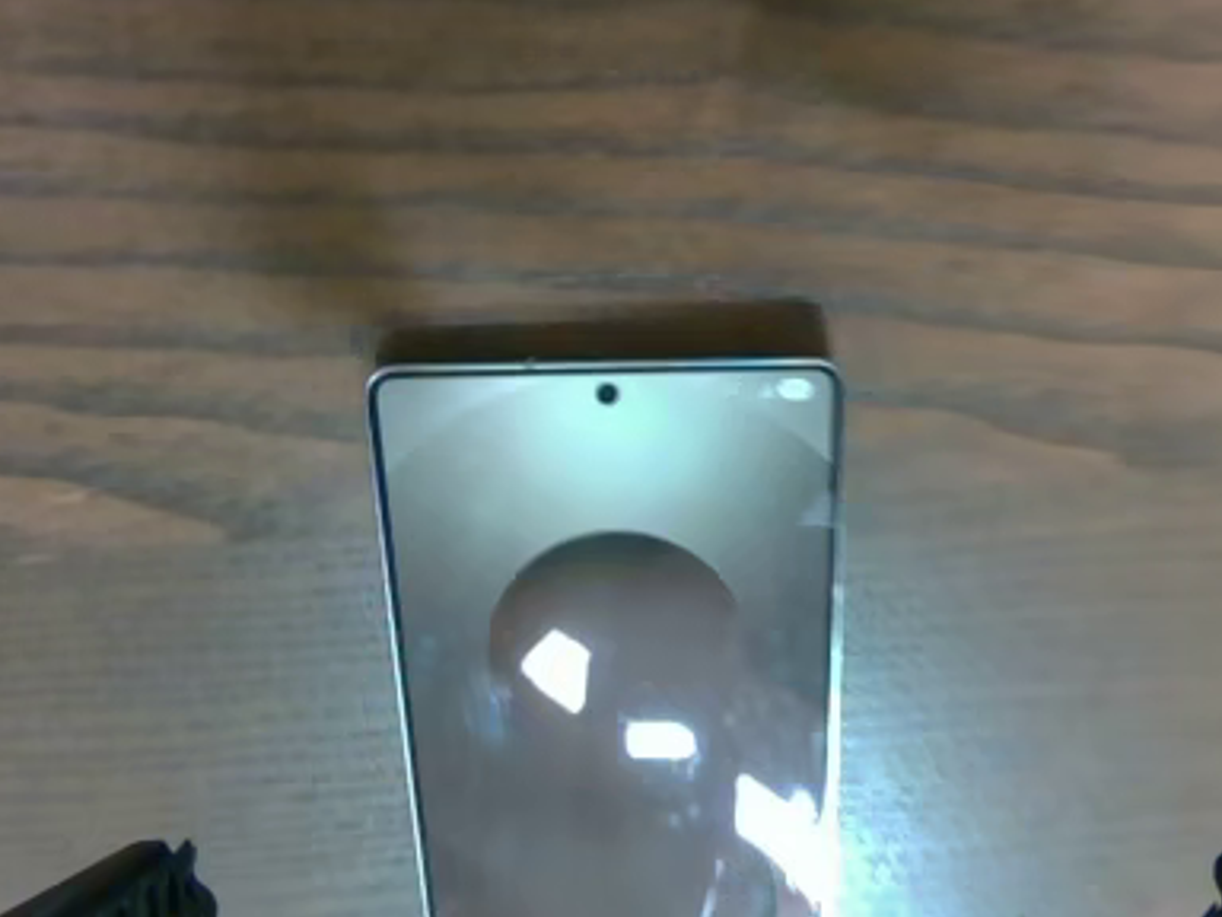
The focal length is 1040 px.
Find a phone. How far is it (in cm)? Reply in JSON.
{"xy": [609, 491], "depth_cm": 17.3}
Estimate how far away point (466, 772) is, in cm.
18.7
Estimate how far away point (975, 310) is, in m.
0.179
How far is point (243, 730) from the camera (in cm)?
18.7
